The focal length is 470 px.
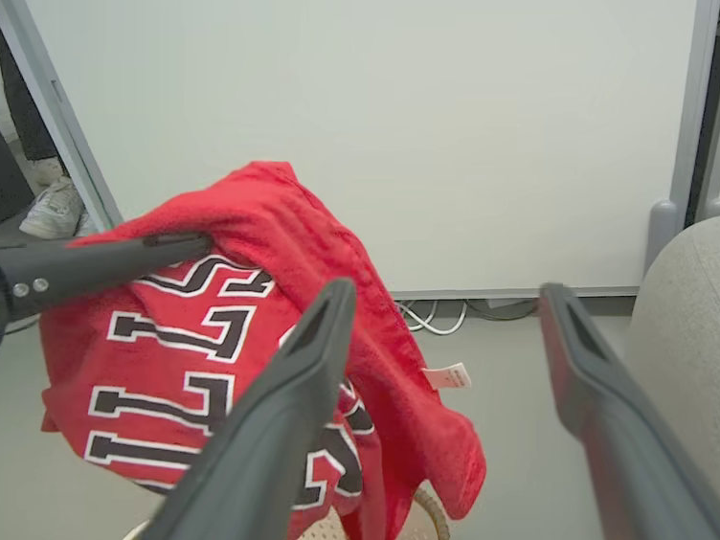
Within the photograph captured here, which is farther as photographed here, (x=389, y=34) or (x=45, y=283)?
(x=389, y=34)

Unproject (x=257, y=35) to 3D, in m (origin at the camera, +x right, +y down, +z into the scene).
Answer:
(-0.143, -0.331, 0.696)

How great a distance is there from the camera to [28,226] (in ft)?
4.448

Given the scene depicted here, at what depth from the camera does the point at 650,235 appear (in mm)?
677

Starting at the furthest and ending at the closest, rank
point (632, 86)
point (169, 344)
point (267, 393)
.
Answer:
point (632, 86), point (169, 344), point (267, 393)

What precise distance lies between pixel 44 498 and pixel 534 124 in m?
0.890

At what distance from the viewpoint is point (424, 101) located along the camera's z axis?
67.4 cm

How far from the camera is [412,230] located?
31.32 inches

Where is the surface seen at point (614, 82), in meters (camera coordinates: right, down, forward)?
(0.342, -0.257, 0.582)

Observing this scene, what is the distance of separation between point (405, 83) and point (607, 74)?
0.281 m

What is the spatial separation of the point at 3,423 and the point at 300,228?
0.948m

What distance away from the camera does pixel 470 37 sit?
0.610m

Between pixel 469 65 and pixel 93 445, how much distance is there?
1.999ft

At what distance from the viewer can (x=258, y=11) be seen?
26.64 inches

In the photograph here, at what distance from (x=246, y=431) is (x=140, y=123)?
34.08 inches

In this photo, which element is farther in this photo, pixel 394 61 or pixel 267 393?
pixel 394 61

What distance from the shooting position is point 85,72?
804 millimetres

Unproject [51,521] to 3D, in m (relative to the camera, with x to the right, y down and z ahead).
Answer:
(-0.420, 0.345, 0.707)

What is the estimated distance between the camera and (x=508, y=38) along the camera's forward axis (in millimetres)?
596

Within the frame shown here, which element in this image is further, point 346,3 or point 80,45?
point 80,45

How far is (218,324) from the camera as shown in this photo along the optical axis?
0.681 feet

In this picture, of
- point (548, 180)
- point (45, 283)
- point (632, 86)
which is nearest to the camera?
point (45, 283)

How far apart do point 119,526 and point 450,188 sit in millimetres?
659
